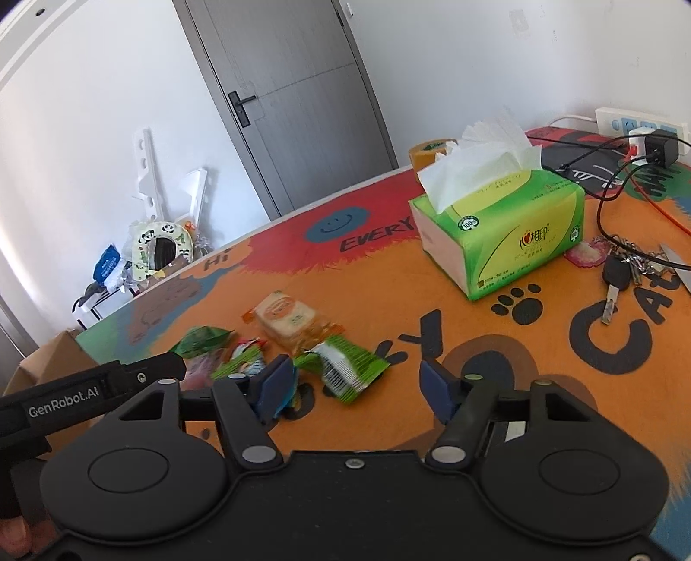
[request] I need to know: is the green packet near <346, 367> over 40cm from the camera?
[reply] No.
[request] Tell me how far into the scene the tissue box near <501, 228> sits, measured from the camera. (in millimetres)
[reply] 206mm.
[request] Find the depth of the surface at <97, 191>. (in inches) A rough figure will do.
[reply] 58in.
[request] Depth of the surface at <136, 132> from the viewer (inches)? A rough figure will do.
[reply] 55in.
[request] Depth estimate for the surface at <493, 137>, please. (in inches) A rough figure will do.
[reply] 9in.
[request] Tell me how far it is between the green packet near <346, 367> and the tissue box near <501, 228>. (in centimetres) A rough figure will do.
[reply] 14cm.
